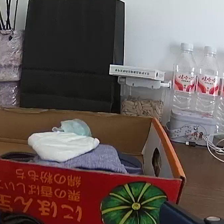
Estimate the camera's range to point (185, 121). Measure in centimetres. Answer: 52.9
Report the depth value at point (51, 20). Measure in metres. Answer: 0.595
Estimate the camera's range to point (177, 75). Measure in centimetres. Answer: 60.1
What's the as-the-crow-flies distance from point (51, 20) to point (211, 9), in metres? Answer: 0.420
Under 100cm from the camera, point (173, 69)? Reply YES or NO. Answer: YES.
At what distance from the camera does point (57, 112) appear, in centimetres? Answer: 42.0
